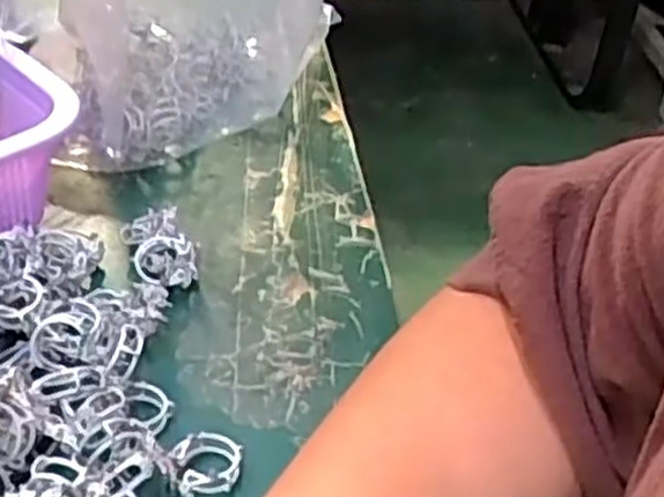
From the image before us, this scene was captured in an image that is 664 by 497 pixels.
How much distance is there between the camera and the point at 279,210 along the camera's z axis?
1.601 feet

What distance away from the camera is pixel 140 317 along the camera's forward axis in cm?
38.7

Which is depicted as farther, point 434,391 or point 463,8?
point 463,8

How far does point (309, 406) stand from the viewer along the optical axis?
38.2 centimetres

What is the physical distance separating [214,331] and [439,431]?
0.508 feet

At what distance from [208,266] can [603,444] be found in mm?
224

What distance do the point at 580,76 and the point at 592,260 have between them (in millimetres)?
2110

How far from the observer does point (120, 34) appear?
45.3 cm

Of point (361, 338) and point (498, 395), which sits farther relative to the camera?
point (361, 338)

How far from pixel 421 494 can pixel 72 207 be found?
288 millimetres

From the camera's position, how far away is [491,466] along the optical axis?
289 mm

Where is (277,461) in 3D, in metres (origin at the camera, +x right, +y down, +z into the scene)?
(-0.022, 0.087, 0.361)

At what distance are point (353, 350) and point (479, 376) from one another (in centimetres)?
10.5

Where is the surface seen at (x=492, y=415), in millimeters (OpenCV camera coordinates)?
(54, 56, 303)

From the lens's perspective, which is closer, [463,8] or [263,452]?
[263,452]

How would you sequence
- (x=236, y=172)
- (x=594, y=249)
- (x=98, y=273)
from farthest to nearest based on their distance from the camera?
(x=236, y=172)
(x=98, y=273)
(x=594, y=249)

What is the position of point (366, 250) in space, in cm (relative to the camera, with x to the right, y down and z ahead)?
(1.8, 0.1, 46.6)

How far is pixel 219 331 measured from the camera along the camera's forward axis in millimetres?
416

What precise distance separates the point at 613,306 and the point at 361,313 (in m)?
0.162

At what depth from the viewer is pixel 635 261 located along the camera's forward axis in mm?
277

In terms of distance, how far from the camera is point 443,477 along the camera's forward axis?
278 millimetres

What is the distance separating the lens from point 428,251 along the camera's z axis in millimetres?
1632

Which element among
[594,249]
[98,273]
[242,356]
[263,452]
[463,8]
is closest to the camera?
[594,249]
